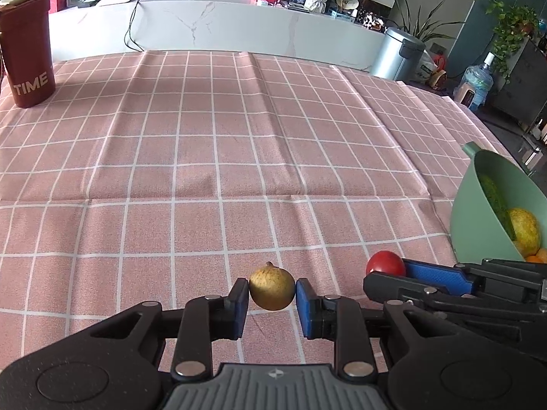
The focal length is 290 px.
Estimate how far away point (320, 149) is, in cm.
31.1
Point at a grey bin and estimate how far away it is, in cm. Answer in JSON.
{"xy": [396, 62], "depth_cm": 135.7}
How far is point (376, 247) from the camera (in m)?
0.241
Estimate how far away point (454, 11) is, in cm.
154.8
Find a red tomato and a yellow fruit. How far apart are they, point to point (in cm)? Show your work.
Red tomato: pixel (383, 261), depth ~ 17.5 cm
Yellow fruit: pixel (270, 284), depth ~ 14.6 cm
Offset in the image plane ~ 7.3 cm
Depth offset = 17.5 - 14.6 = 2.9 cm
Total distance = sqrt(offset in the image plane**2 + depth offset**2) = sqrt(7.3**2 + 2.9**2) = 7.9 cm
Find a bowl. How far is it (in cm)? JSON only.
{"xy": [479, 237], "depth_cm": 20.2}
